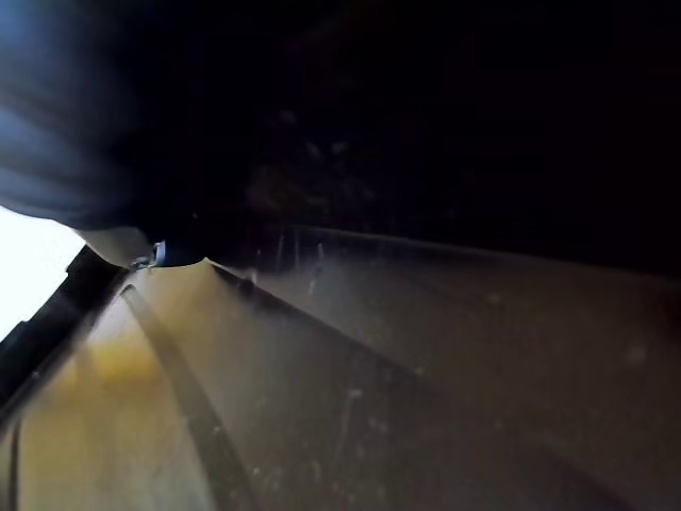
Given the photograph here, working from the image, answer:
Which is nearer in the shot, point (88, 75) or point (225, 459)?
point (88, 75)

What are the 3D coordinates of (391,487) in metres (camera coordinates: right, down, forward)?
(0.009, 0.030, 0.048)

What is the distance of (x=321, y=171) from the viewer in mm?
66

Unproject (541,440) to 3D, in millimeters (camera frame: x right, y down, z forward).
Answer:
(26, 20, 40)

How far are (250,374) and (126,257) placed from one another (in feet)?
0.133

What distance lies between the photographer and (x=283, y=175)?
0.228ft

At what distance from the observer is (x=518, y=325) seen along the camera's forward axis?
0.046 metres

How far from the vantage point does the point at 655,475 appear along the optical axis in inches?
1.29

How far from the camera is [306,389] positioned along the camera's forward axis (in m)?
0.064

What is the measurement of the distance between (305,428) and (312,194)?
0.046 m

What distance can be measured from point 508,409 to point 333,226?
0.154 feet

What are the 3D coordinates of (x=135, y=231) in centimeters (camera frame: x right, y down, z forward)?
(-4.2, -0.9, 7.5)

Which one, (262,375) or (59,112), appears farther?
(262,375)

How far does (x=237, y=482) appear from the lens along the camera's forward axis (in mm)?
65

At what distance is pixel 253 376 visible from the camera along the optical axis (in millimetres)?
74

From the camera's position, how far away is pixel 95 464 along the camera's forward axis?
0.091 metres

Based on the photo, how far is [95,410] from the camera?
10.4cm

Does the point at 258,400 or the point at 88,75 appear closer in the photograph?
the point at 88,75

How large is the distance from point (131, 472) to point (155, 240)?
5.7 cm
